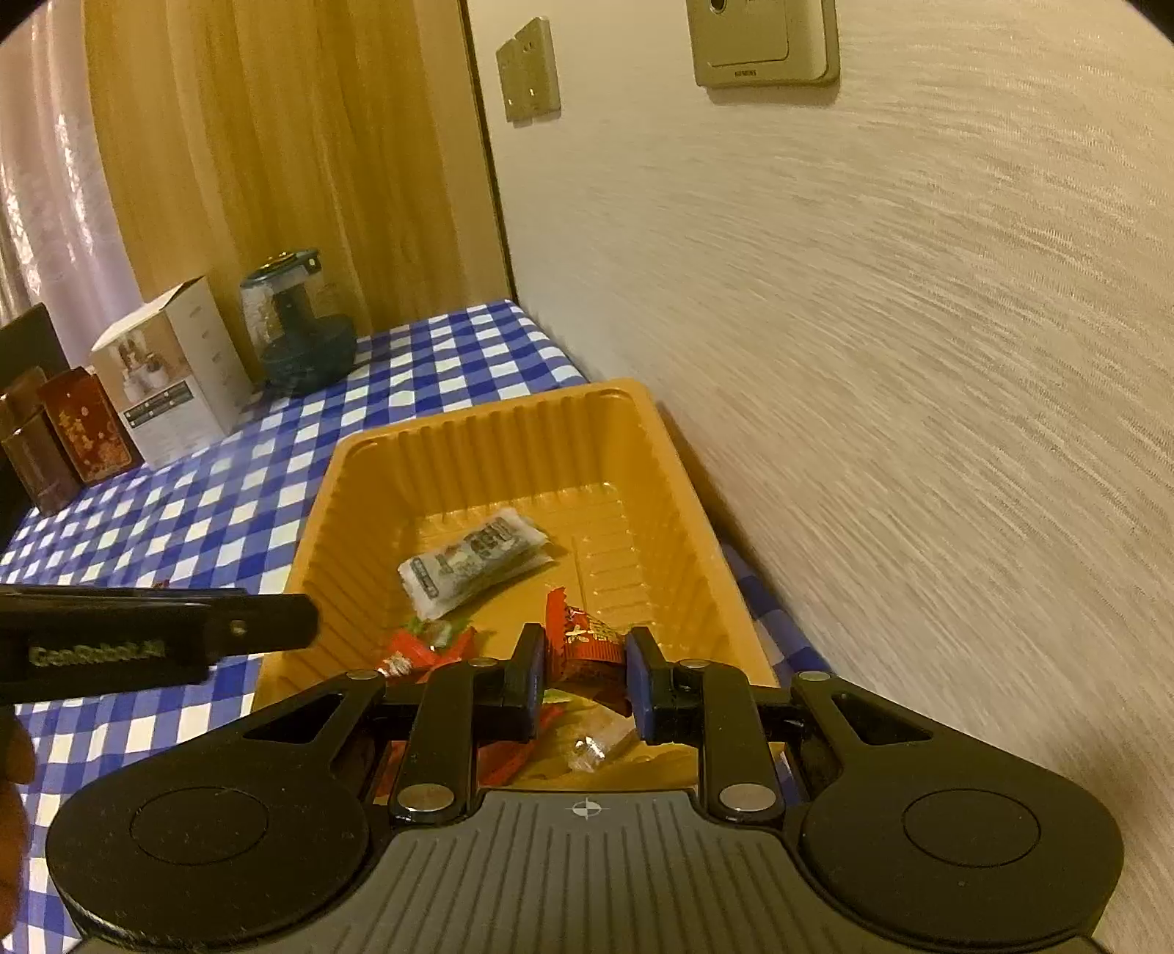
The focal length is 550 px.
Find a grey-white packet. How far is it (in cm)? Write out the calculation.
Pixel: (474, 562)
Opposite edges: (409, 596), (536, 528)
Size in pixels = √((536 − 409)² + (596 − 528)²) = 144 px
True size ≈ 8.5 cm
Distance from the camera = focal length × true size / size in pixels = 550 × 8.5 / 144 = 32.5 cm
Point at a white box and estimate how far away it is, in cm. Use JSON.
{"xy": [173, 371], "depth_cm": 48.1}
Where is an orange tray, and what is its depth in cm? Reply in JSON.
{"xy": [353, 507], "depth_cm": 32.9}
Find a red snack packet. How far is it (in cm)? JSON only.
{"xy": [588, 650], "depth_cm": 13.6}
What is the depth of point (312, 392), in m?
0.59
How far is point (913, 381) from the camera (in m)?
0.15
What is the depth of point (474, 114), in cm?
56.1
